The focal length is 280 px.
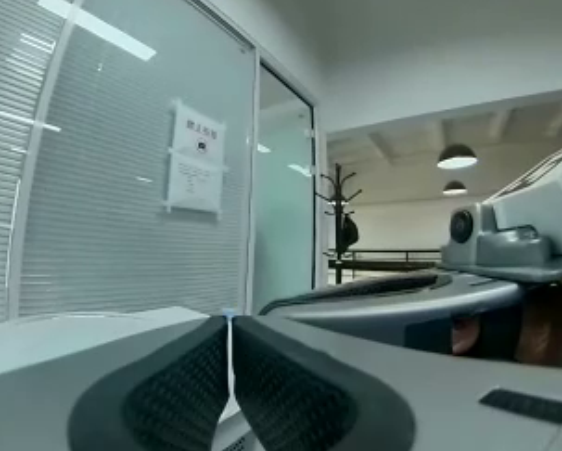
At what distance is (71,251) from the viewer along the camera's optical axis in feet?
2.291

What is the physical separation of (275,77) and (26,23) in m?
1.526

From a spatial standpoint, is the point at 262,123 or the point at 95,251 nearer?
the point at 95,251

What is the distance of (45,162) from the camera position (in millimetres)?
612

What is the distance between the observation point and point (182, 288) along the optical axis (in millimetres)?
1080

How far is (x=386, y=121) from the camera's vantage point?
2.100 metres

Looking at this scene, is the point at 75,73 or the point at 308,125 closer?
the point at 75,73

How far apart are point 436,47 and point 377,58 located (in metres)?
0.503

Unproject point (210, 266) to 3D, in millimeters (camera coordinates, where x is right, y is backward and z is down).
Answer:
(-304, -1208, 185)

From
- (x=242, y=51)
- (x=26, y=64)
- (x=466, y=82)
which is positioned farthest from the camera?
(x=466, y=82)

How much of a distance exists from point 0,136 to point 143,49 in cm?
63.8

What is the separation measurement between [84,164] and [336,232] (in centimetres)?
169.8

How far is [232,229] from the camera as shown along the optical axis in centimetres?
133.0

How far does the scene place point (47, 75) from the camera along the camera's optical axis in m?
0.577

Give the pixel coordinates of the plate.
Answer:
[63,336]

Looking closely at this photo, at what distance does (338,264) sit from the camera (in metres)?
2.070

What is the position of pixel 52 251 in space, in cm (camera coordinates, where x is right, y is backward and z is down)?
(-64.9, -65.0, 9.9)

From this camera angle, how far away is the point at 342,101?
2.259 meters
